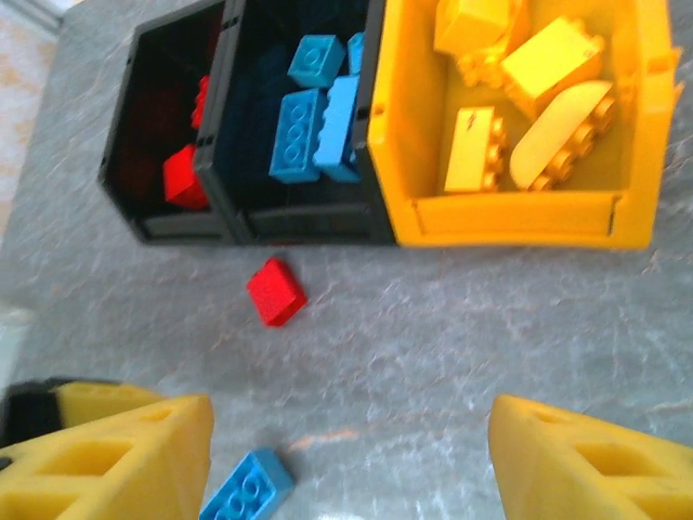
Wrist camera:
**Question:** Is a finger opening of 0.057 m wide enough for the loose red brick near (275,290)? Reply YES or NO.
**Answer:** YES.

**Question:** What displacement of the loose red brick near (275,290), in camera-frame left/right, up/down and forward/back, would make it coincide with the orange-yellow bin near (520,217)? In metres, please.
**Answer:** 0.134 m right; 0.043 m up; 0.098 m back.

